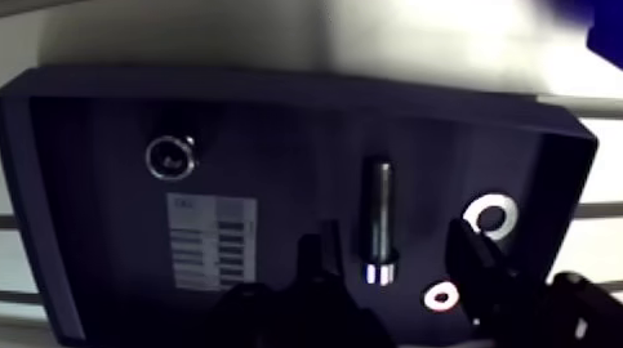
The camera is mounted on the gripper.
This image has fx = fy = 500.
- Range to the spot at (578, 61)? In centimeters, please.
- 16.7 centimeters or so.
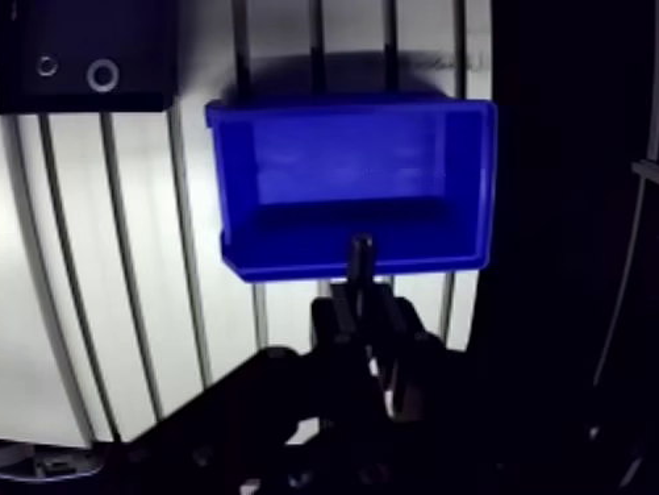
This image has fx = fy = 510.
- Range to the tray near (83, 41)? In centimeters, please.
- 29.2 centimeters or so.
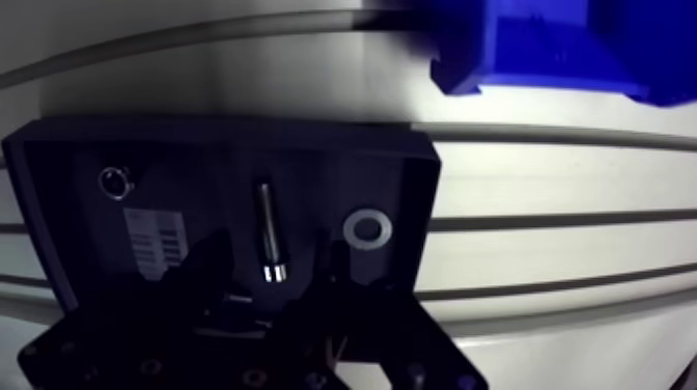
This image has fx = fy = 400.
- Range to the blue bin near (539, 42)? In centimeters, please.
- 13.4 centimeters or so.
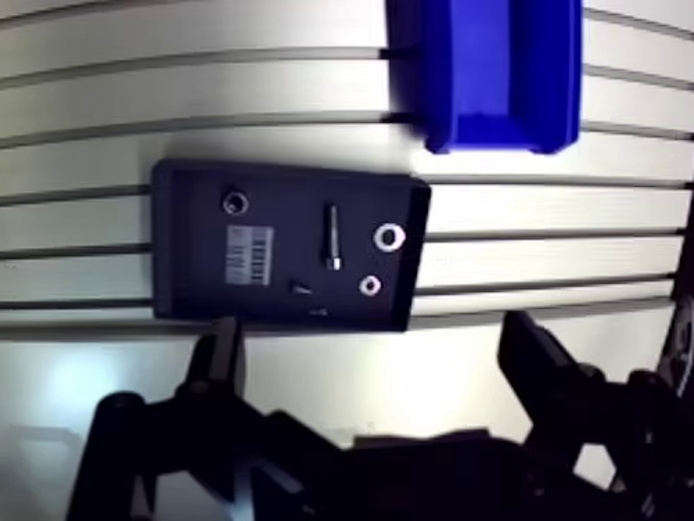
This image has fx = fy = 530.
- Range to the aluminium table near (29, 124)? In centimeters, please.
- 36.0 centimeters or so.
